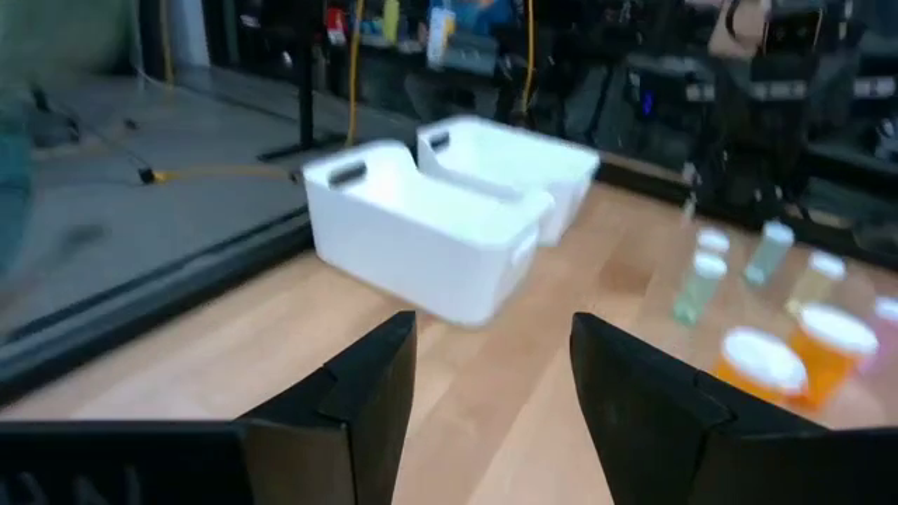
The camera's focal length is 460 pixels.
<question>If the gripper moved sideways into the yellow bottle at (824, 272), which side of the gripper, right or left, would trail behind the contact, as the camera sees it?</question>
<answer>left</answer>
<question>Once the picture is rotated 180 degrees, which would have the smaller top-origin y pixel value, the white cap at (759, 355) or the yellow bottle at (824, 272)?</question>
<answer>the white cap</answer>
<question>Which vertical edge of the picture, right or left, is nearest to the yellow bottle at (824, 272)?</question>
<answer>right</answer>
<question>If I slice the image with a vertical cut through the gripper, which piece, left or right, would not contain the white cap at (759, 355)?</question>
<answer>left</answer>
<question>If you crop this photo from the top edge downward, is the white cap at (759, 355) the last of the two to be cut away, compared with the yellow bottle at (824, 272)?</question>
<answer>yes</answer>
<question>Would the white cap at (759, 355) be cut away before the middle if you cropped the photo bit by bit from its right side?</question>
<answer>yes</answer>
